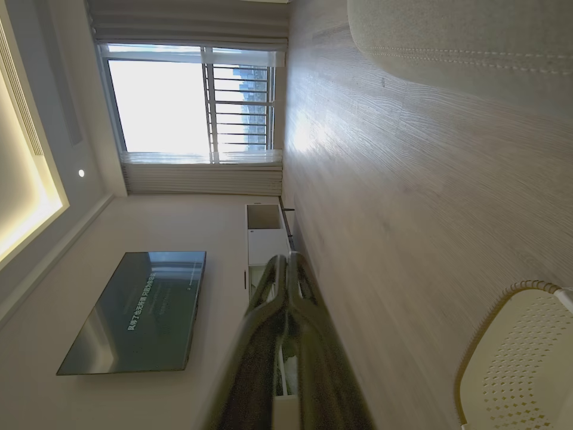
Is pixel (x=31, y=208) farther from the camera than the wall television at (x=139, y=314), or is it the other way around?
pixel (x=31, y=208)

